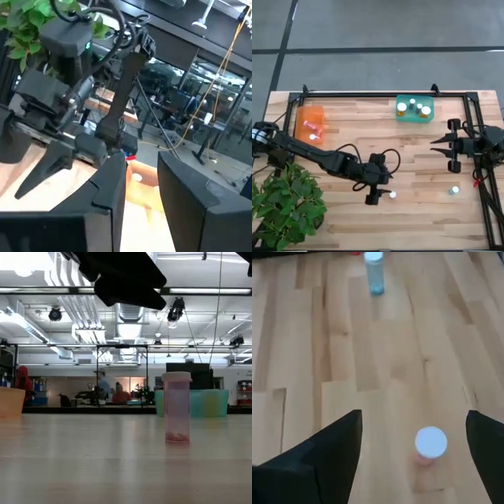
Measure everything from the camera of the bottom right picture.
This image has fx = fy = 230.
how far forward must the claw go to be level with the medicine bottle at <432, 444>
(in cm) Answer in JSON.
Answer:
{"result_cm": 6.1}
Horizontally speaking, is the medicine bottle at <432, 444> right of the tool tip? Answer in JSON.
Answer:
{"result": true}
